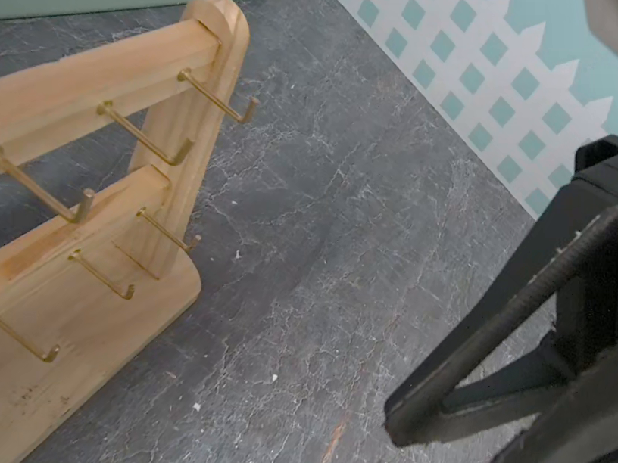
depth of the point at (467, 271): 0.511 meters
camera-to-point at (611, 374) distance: 0.093 meters
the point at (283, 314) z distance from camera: 0.396 meters
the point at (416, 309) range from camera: 0.452 meters
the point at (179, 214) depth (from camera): 0.317 meters
